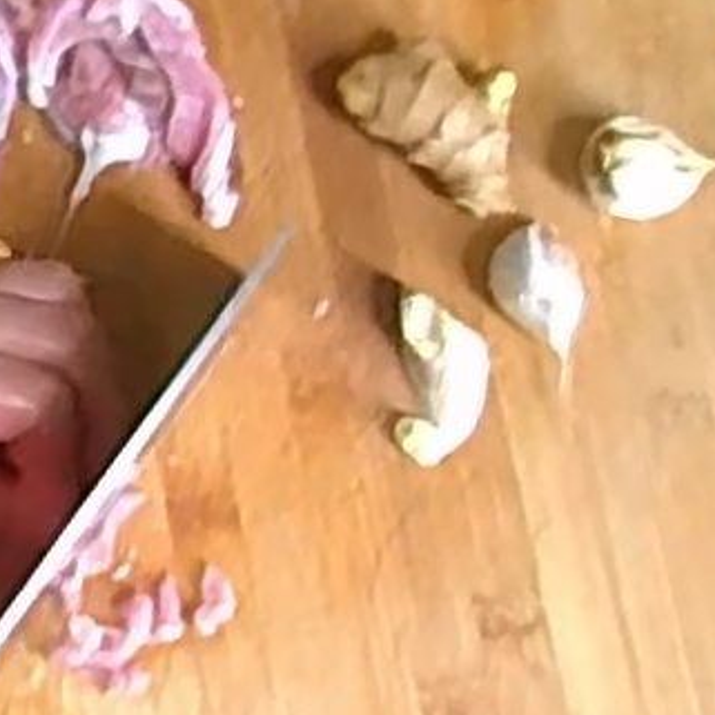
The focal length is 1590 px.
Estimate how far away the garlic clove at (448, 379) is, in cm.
42.3
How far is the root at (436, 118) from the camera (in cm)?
43.4
